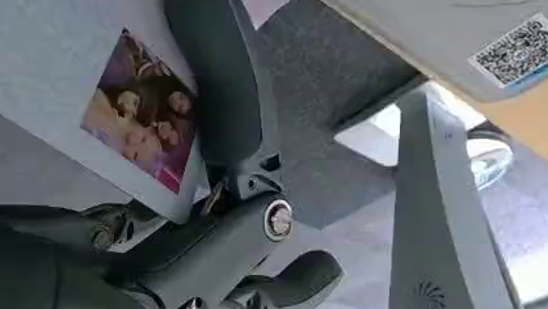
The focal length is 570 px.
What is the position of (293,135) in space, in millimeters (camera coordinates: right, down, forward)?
(47, -52, 1505)

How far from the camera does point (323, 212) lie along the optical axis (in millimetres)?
1885

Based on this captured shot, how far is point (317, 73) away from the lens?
1317mm

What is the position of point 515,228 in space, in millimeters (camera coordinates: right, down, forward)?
(871, 265, 2127)

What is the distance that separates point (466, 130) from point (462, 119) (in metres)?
0.03

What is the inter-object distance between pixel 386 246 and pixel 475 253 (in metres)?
0.91

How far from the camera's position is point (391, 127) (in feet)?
4.83

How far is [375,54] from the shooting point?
1289mm

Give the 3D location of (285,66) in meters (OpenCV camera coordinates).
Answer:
(0.023, -0.202, 1.286)

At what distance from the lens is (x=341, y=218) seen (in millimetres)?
1924

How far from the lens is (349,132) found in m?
1.49

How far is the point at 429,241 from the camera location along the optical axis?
127.9cm

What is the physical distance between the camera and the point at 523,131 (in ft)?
0.78

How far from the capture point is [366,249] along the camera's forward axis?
2.16 meters
